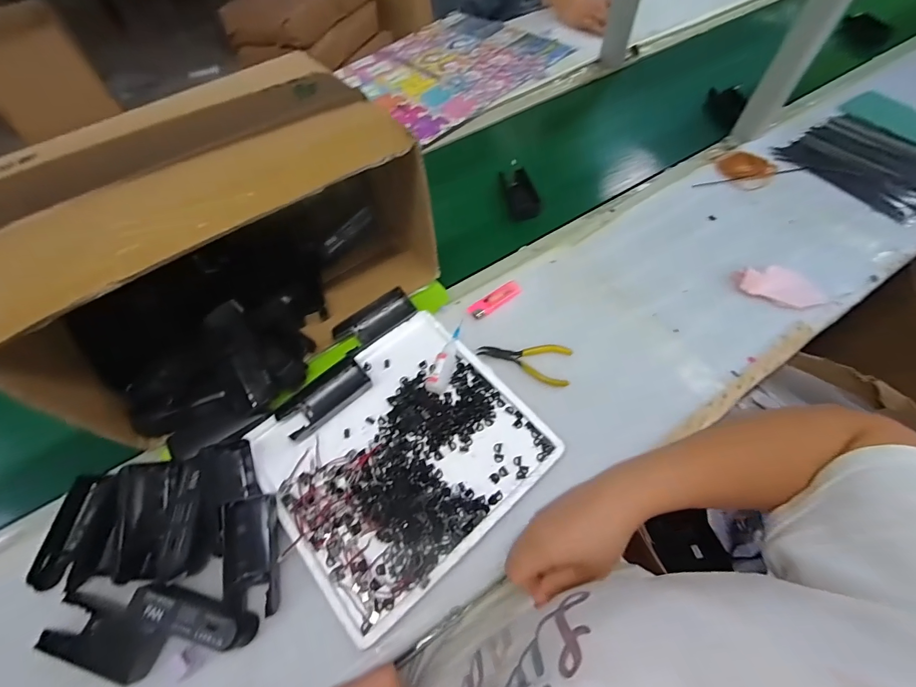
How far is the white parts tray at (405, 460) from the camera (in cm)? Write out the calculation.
Edge pixels: (490, 369), (301, 558)
Actual size ≈ 29.6 cm
Size in pixels = √((490 - 301)² + (558 - 369)²) = 267 px
Focal length ≈ 400 px
Distance = focal length × actual size / size in pixels = 400 × 29.6 / 267 = 44.3 cm
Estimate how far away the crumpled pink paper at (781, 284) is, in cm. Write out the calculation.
Edge pixels: (738, 272), (827, 300)
Actual size ≈ 12.7 cm
Size in pixels = √((827 - 738)² + (300 - 272)²) = 93 px
Distance = focal length × actual size / size in pixels = 400 × 12.7 / 93 = 54.6 cm
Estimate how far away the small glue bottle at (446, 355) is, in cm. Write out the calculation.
Edge pixels: (460, 324), (430, 392)
Actual size ≈ 9.1 cm
Size in pixels = √((460 - 430)² + (392 - 324)²) = 74 px
Distance = focal length × actual size / size in pixels = 400 × 9.1 / 74 = 49.2 cm
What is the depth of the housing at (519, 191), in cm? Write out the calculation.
Edge pixels: (514, 169), (529, 219)
Actual size ≈ 9.0 cm
Size in pixels = √((529 - 514)² + (219 - 169)²) = 52 px
Distance = focal length × actual size / size in pixels = 400 × 9.0 / 52 = 69.2 cm
